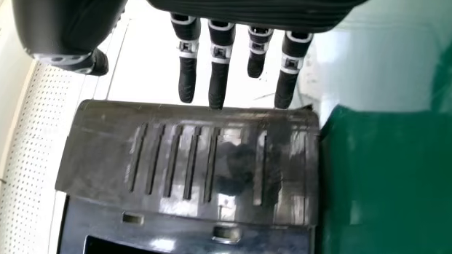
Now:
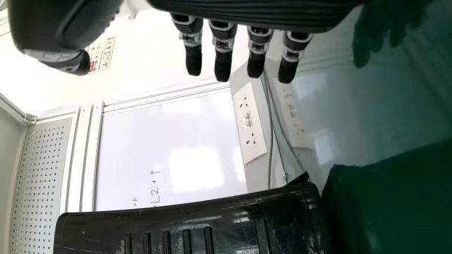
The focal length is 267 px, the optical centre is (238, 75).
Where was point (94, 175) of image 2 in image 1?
[109, 83]
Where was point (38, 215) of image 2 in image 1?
[47, 114]
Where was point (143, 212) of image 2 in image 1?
[162, 107]
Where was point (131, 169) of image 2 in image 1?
[145, 83]
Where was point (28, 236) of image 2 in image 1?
[33, 132]
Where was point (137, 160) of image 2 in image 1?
[153, 76]
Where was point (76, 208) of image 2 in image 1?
hidden
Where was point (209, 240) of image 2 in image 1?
[216, 141]
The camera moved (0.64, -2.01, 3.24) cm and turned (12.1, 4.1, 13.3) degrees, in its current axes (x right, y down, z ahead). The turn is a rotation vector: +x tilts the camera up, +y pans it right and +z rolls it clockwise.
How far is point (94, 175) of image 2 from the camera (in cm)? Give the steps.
Match in image 1: (109, 83)
Lens distortion: too large to triangulate
Depth by eye: about 86.0 cm
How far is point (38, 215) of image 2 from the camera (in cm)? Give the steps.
Match in image 1: (47, 114)
Lens distortion: too large to triangulate
Depth by eye: about 75.3 cm
